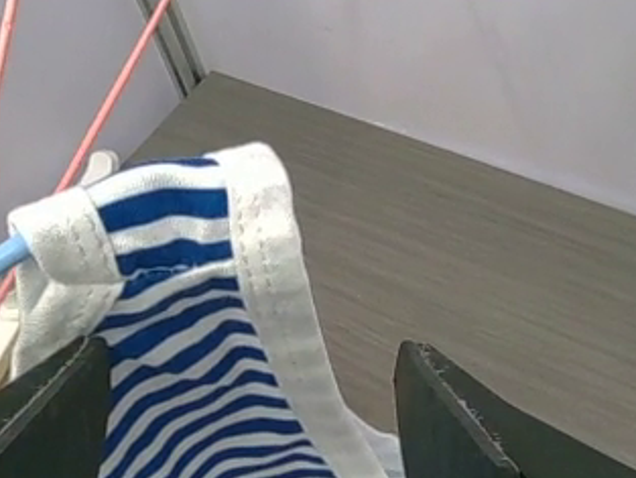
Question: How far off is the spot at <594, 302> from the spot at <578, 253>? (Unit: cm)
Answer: 5.0cm.

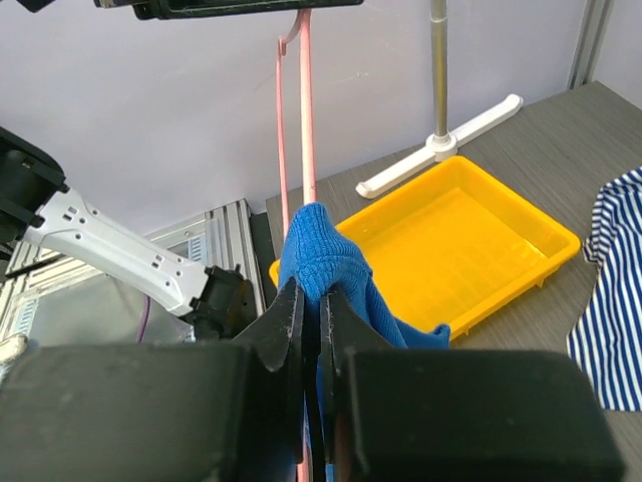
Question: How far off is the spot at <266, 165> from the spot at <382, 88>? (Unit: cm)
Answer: 26.2cm.

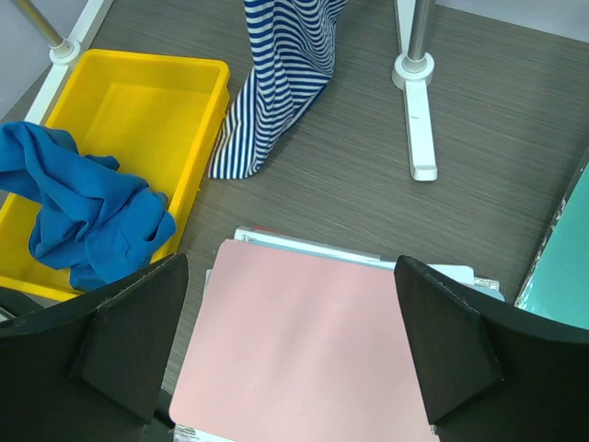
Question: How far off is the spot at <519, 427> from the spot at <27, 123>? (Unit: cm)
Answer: 55.4cm.

